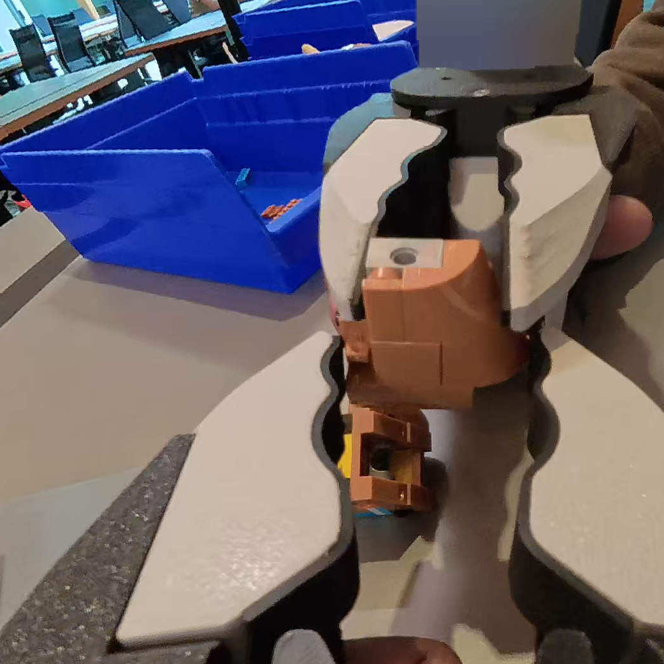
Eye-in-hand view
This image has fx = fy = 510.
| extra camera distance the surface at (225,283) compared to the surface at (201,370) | 8.3 cm. |
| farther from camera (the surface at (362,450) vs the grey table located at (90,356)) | The grey table located at (90,356). |
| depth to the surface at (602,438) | 8.1 cm. |
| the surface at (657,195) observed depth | 26.9 cm. |
